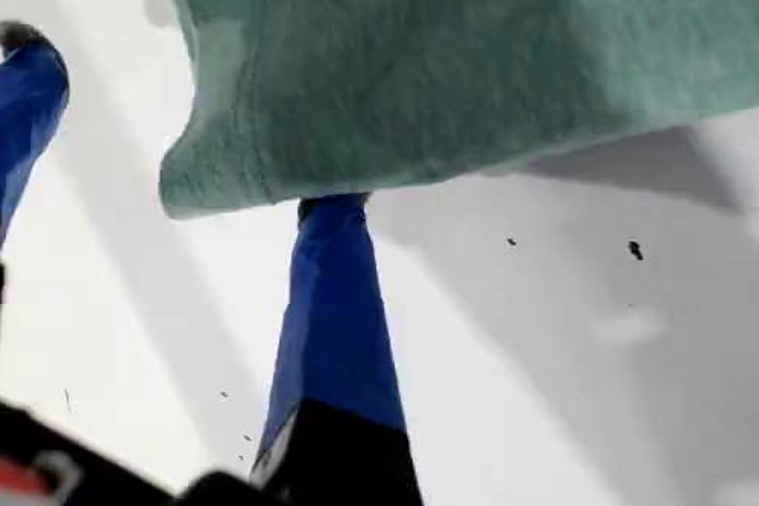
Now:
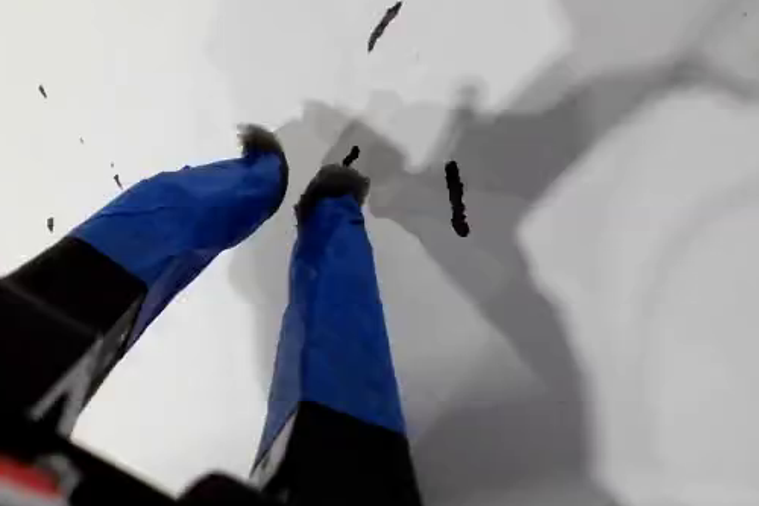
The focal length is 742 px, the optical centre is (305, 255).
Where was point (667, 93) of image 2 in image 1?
out of view
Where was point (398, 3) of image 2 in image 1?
out of view
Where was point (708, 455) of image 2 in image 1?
out of view
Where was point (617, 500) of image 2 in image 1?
out of view
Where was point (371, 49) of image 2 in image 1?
out of view
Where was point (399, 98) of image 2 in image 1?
out of view
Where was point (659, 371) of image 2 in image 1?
out of view
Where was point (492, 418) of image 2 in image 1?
out of view
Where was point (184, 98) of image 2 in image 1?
out of view
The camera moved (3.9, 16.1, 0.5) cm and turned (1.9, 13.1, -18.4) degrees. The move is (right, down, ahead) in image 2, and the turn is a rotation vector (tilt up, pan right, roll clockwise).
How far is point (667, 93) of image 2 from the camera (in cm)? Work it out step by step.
Match in image 1: out of view, so can't triangulate
Estimated depth ≈ 14.6 cm
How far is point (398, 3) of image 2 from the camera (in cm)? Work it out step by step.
Match in image 1: out of view, so can't triangulate
Estimated depth ≈ 16.6 cm
